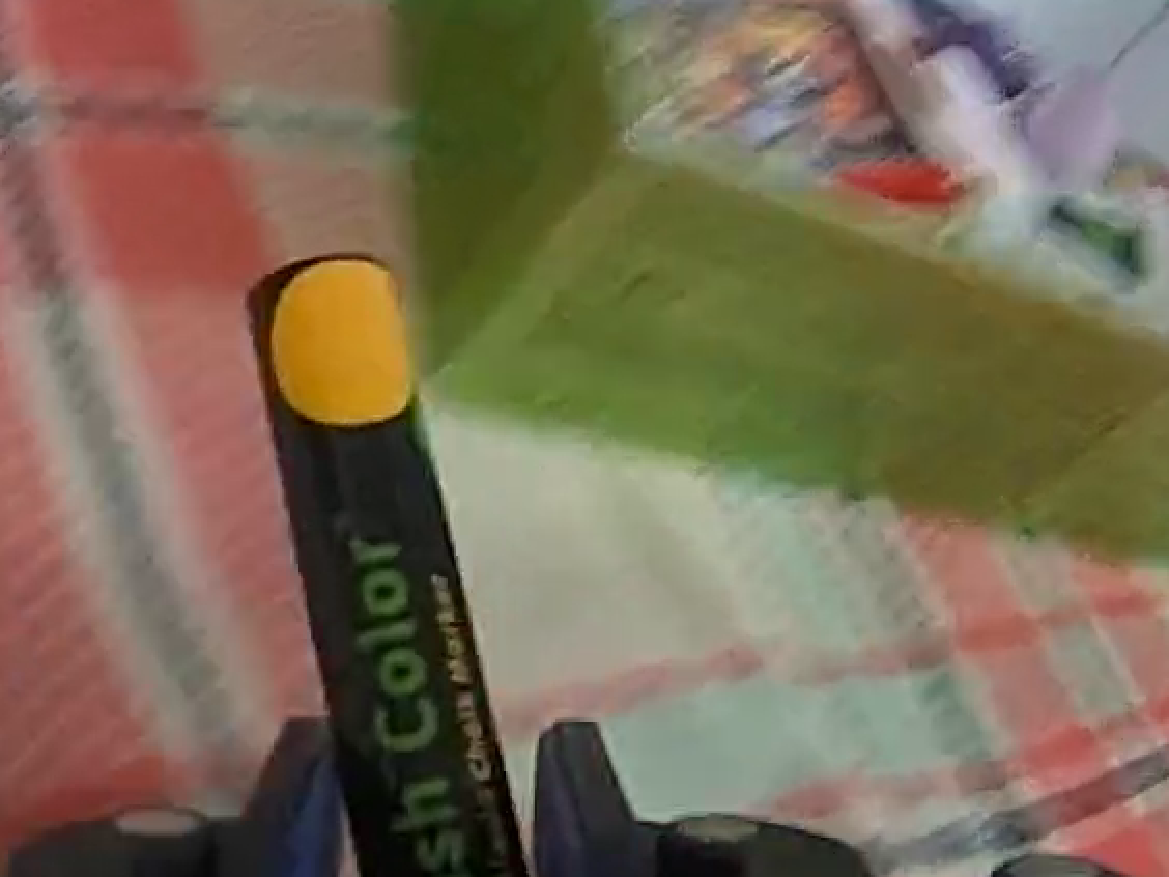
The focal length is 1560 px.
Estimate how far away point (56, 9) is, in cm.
27.0
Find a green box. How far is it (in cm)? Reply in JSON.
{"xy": [910, 357], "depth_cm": 25.9}
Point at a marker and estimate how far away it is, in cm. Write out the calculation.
Pixel: (394, 637)
Endpoints: (334, 745), (492, 713)
Apparent span = √((492 - 334)² + (745 - 713)²) = 161 px
True span ≈ 1.4 cm
Distance from the camera = focal length × true span / apparent span = 1560 × 1.4 / 161 = 13.6 cm
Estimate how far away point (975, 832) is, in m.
0.253
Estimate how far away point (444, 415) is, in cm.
25.7
